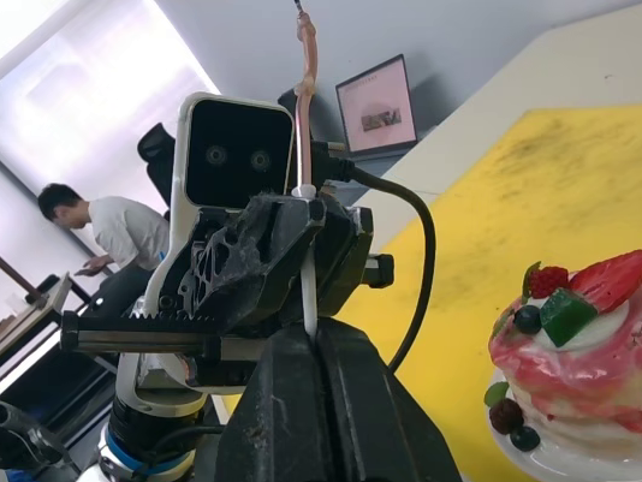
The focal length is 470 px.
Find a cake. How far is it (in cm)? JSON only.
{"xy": [572, 347], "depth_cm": 20.9}
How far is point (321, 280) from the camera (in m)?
0.103
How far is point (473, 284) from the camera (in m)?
0.407
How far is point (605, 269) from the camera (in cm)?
21.2
